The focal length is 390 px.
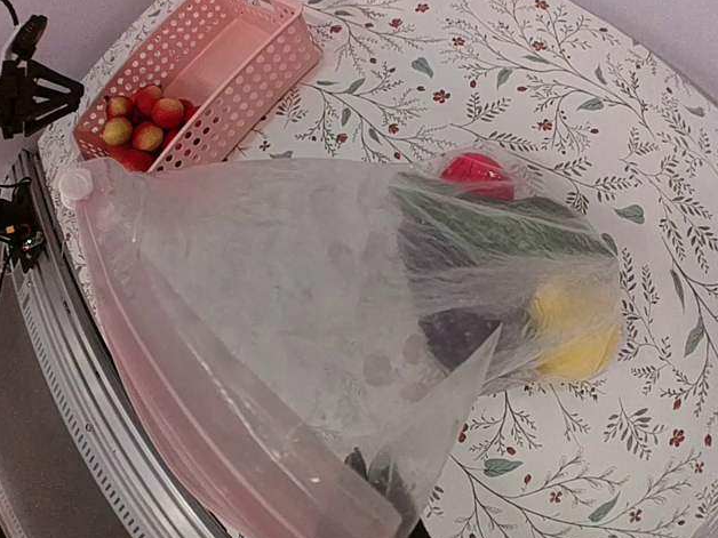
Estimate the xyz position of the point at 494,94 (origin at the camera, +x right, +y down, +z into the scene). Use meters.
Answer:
(0.135, -0.175, 0.347)

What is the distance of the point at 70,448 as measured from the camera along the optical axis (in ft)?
1.31

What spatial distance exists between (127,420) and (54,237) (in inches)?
12.91

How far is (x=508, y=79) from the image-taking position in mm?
346

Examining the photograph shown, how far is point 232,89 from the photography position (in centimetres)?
34.1

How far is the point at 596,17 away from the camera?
334mm

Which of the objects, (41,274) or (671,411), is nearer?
(671,411)

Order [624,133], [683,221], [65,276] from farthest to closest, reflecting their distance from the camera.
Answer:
[65,276] → [624,133] → [683,221]

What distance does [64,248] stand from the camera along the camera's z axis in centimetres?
47.2

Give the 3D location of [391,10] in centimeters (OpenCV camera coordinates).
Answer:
(3.9, -31.3, 40.0)

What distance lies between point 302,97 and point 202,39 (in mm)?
208

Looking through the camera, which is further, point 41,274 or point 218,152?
point 41,274

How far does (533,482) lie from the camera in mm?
272

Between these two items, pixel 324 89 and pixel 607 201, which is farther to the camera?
pixel 324 89

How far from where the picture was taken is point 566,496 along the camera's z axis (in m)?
0.26

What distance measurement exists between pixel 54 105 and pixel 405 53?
0.40 m

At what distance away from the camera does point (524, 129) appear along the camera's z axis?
333 mm

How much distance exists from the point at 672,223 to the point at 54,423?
79.5 cm

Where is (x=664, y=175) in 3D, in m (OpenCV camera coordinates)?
(0.294, -0.090, 0.287)

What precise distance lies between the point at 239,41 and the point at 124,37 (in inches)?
13.06

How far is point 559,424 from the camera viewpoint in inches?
10.89

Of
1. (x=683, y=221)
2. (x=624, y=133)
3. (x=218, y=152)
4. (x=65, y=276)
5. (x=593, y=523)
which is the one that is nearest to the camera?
(x=593, y=523)

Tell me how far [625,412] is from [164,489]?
1.554 feet
